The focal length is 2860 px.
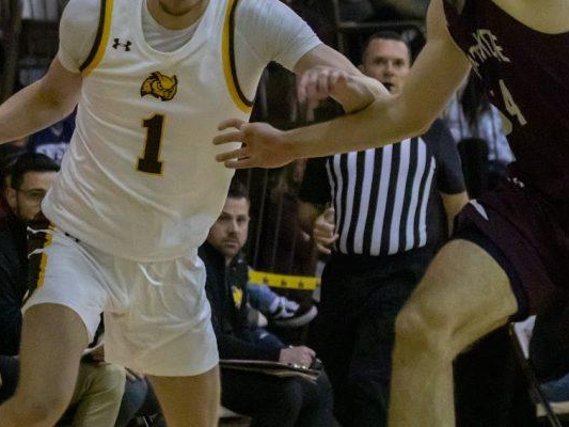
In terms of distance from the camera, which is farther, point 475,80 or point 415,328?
point 475,80

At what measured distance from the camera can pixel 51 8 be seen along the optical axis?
20818 millimetres

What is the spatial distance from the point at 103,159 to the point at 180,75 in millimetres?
320

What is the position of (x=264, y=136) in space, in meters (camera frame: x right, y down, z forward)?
(-0.05, -0.19, 7.16)

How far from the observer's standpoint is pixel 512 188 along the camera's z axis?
23.0ft

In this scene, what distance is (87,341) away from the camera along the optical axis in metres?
7.52

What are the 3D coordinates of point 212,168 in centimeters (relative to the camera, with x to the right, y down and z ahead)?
(-19, -12, 769)

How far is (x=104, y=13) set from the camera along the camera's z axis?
7.70 m

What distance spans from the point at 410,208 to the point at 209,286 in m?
1.67

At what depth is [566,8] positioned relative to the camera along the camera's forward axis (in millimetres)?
6717

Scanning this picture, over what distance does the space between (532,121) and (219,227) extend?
6399 mm

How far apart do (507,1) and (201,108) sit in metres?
1.20

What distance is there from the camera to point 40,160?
40.4ft

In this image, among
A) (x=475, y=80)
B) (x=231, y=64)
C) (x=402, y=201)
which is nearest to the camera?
(x=231, y=64)

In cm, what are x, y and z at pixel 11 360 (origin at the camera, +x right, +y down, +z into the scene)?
(-113, 60, 1174)

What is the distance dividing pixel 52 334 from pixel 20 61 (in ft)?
40.7

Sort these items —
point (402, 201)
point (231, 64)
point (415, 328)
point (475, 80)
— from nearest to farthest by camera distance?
point (415, 328) → point (231, 64) → point (402, 201) → point (475, 80)

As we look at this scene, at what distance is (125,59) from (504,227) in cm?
135

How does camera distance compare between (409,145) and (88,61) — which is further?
(409,145)

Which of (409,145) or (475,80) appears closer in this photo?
(409,145)

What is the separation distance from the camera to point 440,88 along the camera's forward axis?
719cm

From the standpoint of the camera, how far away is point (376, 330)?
1190cm

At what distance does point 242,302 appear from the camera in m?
13.7
